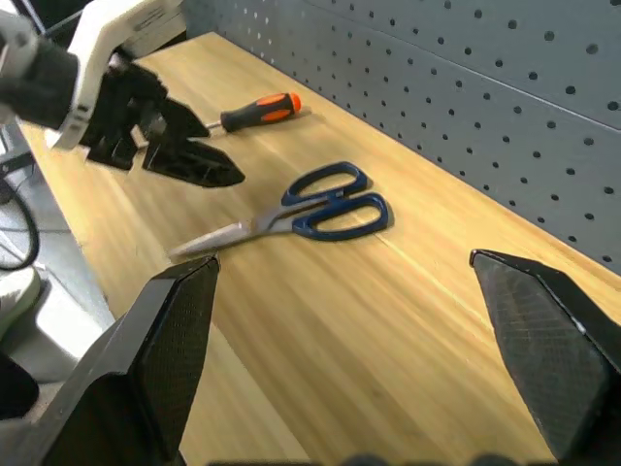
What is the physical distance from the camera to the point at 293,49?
439mm

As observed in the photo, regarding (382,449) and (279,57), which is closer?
(382,449)

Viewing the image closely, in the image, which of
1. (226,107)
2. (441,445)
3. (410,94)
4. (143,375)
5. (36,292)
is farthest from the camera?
(36,292)

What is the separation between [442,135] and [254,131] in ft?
0.626

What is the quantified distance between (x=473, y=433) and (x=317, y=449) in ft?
0.283

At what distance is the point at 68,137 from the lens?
229mm

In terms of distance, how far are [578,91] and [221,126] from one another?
319 millimetres

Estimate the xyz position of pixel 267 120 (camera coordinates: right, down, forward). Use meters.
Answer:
(-0.041, -0.119, 0.407)

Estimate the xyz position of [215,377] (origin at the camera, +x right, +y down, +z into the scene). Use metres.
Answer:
(-0.057, 0.090, 0.240)

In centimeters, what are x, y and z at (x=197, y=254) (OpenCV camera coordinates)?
(-8.6, 1.7, 30.3)

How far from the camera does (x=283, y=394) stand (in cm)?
23.0

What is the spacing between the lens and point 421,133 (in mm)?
341

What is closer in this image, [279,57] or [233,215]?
[233,215]

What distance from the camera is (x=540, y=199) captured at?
0.278m

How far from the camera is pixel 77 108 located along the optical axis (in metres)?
0.219

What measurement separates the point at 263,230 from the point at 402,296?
4.63 inches

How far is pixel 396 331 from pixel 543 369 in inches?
7.04

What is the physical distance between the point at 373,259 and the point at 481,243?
0.084 m

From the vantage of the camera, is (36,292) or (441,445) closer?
(441,445)

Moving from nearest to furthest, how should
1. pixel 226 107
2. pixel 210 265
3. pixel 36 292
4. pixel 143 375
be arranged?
pixel 143 375
pixel 210 265
pixel 226 107
pixel 36 292

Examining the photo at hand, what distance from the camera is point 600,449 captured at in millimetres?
64

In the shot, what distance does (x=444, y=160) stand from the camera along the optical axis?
1.100ft

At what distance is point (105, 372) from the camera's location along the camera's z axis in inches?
2.40
